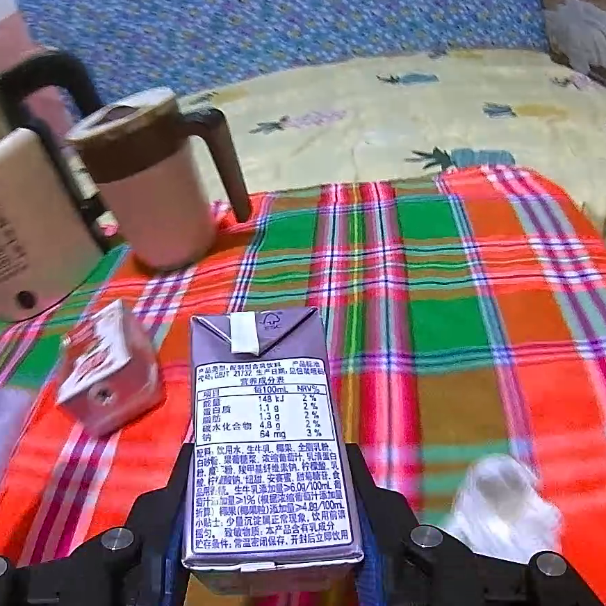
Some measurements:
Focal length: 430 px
Depth reading at the purple drink carton? (Unit: cm) Answer in a sentence.
Looking through the camera, the purple drink carton is about 9.5 centimetres away.
Depth reading at the plaid table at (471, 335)? (Unit: cm) Answer in a sentence.
Looking through the camera, the plaid table is about 21.4 centimetres away.
Give me the width of the purple drink carton, please. (Unit: cm) Answer in a sentence.
The physical width of the purple drink carton comes out to 3.5 centimetres.
